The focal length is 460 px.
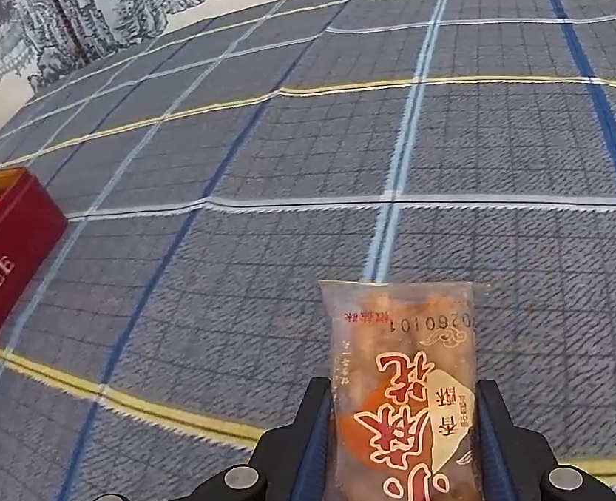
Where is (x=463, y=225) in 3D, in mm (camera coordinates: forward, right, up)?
(172, 61, 10)

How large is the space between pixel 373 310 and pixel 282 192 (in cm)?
11.4

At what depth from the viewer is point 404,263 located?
16.9cm

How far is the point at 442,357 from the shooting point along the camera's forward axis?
0.368 ft

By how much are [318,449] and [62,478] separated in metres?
0.13

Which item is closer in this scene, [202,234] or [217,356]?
[217,356]

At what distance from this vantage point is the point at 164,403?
16.2 centimetres

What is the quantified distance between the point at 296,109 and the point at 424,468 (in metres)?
0.24

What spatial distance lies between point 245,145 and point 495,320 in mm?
186

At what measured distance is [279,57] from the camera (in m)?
0.36

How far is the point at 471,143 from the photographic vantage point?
20.6 centimetres

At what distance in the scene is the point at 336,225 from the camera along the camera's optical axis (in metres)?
0.20

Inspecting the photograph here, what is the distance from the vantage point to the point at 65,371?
0.19m

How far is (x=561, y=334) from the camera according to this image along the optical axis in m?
0.13

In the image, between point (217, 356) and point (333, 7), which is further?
point (333, 7)

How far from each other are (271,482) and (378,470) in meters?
0.03

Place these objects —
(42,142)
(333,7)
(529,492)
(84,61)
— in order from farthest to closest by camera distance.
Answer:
(84,61), (42,142), (333,7), (529,492)

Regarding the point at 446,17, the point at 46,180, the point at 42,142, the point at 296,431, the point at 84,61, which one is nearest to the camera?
the point at 296,431

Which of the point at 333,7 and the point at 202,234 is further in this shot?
the point at 333,7

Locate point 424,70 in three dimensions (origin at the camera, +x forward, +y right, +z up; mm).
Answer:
(273, 72, 118)

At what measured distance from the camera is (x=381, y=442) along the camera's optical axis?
0.10 meters

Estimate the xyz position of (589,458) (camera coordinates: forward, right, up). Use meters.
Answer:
(0.098, 0.076, -0.058)

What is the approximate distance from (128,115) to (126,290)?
243 mm
